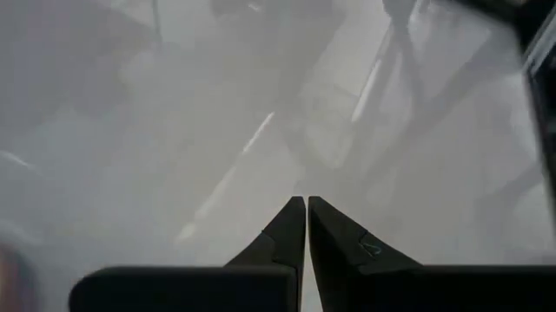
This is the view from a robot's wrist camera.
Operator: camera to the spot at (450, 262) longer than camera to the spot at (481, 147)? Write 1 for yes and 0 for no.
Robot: 0
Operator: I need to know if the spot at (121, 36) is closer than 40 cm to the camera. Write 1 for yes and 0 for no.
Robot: 1
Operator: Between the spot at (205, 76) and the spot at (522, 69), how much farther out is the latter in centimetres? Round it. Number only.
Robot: 16
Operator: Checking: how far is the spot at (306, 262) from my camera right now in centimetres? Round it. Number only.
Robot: 17
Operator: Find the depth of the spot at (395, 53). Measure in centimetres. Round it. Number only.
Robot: 33
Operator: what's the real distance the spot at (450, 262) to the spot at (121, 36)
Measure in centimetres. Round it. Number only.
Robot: 31
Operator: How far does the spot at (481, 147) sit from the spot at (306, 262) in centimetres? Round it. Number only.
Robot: 22
